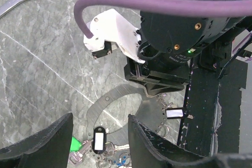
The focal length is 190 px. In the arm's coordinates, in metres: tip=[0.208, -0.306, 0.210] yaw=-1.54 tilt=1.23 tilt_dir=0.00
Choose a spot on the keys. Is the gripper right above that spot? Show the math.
Keys: pixel (98, 148)
Spot straight below the gripper: (94, 141)
Error right in the picture ≈ 0.007 m
Error up in the picture ≈ -0.011 m
Picture right, in the arm's axes = (cos(yaw), sin(yaw)) = (cos(-1.54), sin(-1.54)) = (0.031, -1.000)
Picture up, in the arm's axes = (-sin(yaw), cos(yaw)) = (1.000, 0.031)
Move = error right × picture right + error up × picture up = 0.007 × (0.031, -1.000) + (-0.011) × (1.000, 0.031) = (-0.011, -0.007) m
Goal = tip + move = (0.208, -0.306) + (-0.011, -0.007) = (0.197, -0.313) m
Distance to move = √((-0.011)² + (-0.007)²) = 0.013 m
Lined up (within 0.02 m)? 0.013 < 0.02, so yes
